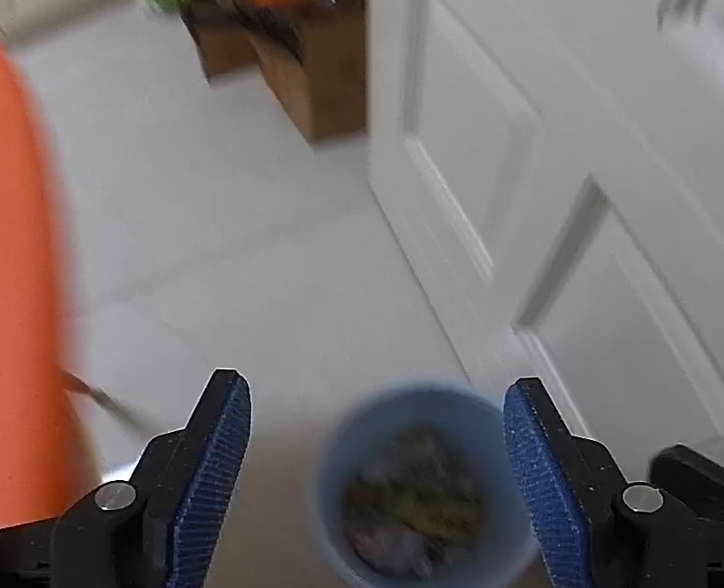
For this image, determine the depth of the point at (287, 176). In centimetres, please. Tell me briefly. About 111.6 centimetres.
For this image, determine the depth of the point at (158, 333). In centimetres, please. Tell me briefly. About 94.2 centimetres.
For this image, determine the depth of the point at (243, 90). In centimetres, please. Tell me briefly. About 127.8 centimetres.
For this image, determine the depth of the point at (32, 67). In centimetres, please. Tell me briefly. About 134.5 centimetres.
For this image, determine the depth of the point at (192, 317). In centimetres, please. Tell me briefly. About 95.5 centimetres.
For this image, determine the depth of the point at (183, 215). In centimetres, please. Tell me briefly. About 108.4 centimetres.
